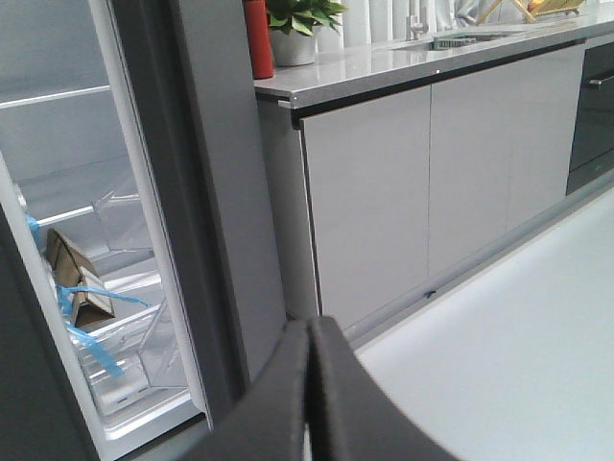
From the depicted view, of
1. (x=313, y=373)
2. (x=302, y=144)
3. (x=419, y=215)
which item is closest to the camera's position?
(x=313, y=373)

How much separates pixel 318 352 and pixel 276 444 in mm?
30

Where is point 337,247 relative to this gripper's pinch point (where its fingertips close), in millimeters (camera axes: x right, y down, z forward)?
(71, 41, 1156)

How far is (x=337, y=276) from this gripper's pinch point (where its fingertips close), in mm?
1192

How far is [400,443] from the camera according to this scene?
0.216ft

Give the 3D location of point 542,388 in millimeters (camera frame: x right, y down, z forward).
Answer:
(584, 423, 1195)

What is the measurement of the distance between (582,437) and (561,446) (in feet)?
0.186

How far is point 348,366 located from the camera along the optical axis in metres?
0.090

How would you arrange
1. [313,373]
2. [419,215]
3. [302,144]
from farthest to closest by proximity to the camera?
[419,215], [302,144], [313,373]

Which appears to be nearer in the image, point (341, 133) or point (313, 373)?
point (313, 373)

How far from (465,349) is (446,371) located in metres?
0.112

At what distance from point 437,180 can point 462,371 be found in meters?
0.587

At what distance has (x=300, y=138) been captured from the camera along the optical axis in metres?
1.110

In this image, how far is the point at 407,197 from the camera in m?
1.435

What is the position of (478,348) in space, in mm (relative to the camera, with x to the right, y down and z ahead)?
(478, 364, 1351)

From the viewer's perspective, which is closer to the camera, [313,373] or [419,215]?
[313,373]

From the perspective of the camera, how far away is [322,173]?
1173 millimetres

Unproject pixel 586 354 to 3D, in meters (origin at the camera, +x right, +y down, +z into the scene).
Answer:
(0.746, 0.363, 1.283)

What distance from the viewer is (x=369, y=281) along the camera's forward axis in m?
1.402

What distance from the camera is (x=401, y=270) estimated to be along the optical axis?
150.7cm

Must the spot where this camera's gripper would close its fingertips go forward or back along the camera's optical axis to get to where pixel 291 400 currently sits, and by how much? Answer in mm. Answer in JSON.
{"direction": "back", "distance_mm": 39}

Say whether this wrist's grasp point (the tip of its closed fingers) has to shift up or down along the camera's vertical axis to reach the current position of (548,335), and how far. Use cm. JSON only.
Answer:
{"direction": "down", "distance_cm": 30.2}

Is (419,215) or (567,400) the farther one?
(419,215)

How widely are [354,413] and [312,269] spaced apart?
1.180 metres

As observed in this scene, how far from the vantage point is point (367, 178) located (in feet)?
4.235

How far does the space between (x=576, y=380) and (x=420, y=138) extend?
76.5 centimetres

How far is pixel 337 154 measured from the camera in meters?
1.192
